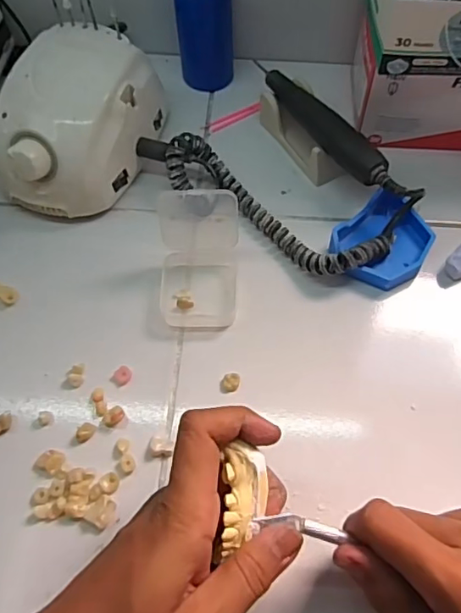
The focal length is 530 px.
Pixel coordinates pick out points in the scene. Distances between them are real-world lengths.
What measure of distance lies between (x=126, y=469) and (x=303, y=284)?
18.2 cm

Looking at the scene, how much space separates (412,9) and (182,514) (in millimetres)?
338

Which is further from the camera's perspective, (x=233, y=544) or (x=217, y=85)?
(x=217, y=85)

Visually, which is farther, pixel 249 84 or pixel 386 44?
pixel 249 84

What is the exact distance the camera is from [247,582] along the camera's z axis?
26.1 cm

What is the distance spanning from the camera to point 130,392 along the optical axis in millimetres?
374

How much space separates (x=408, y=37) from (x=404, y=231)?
0.473ft

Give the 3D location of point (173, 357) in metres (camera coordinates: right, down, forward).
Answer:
(-0.040, 0.036, 0.381)

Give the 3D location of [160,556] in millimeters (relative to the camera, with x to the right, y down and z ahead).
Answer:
(-31, 113, 249)

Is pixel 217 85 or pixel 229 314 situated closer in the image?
pixel 229 314

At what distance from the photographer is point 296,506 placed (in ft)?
1.10

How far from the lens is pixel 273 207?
0.44 m

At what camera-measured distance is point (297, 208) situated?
17.44 inches

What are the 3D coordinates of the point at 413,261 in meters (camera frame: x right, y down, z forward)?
(0.141, -0.035, 0.402)

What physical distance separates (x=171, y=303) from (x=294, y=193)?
0.14 meters

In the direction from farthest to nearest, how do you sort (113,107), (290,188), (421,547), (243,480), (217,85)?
(217,85) > (290,188) > (113,107) > (243,480) > (421,547)

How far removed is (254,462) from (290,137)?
298 mm

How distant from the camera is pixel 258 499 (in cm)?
28.4

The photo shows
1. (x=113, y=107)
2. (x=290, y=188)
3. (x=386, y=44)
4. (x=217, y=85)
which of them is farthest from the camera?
(x=217, y=85)

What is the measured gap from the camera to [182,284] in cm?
41.2

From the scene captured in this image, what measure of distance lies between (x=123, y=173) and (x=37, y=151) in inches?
2.60

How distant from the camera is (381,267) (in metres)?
0.41

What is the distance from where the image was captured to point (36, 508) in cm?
33.8
